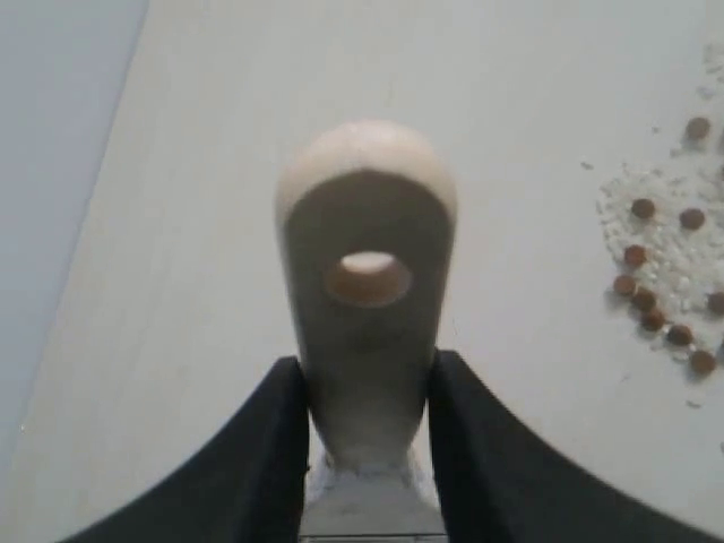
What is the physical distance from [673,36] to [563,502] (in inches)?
8.04

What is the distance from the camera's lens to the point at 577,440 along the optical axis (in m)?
0.224

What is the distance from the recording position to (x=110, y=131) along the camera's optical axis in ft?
1.292

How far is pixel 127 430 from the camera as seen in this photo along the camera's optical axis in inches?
14.71

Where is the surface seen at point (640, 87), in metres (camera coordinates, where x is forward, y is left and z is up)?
(0.216, -0.108, 0.061)

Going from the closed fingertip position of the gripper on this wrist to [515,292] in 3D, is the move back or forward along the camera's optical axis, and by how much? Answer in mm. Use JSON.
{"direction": "forward", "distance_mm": 120}

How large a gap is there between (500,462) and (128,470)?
363 mm

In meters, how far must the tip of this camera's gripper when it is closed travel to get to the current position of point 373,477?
0.020

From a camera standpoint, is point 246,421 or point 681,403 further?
point 681,403

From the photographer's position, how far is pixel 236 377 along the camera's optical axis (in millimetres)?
323

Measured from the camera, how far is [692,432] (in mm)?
204

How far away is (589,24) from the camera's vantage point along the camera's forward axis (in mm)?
226

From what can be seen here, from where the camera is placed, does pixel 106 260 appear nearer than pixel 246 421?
No

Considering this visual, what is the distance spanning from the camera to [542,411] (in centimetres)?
23.2

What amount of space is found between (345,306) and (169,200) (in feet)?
0.976

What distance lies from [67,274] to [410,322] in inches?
15.45

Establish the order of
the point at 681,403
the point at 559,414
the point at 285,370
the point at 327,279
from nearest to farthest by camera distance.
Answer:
1. the point at 327,279
2. the point at 285,370
3. the point at 681,403
4. the point at 559,414

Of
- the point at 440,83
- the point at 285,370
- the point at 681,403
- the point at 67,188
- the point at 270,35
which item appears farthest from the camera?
the point at 67,188

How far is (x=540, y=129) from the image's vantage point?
0.774 feet

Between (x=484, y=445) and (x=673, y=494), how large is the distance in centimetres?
17.1

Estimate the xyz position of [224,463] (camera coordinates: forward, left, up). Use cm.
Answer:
(7.7, 1.9, -3.0)

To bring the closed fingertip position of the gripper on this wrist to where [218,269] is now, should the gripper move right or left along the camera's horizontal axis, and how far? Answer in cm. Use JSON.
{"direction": "left", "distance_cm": 8.6}

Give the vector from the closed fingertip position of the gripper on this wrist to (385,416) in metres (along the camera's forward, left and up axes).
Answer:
(-0.008, -0.003, -0.002)

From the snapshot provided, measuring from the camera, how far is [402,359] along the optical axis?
0.101 meters

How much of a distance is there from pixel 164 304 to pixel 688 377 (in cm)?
28.9

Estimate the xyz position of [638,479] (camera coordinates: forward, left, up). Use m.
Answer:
(0.212, -0.105, -0.088)

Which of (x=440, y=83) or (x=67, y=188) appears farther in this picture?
(x=67, y=188)
